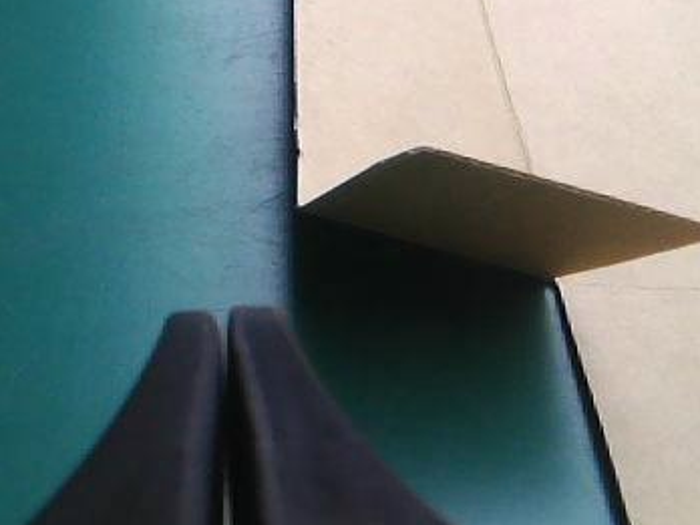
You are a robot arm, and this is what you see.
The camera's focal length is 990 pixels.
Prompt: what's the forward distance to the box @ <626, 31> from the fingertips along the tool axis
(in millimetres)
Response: Approximately 353 millimetres

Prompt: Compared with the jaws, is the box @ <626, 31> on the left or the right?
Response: Right

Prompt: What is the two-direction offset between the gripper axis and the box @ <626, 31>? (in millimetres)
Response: Right 195 millimetres and down 55 millimetres

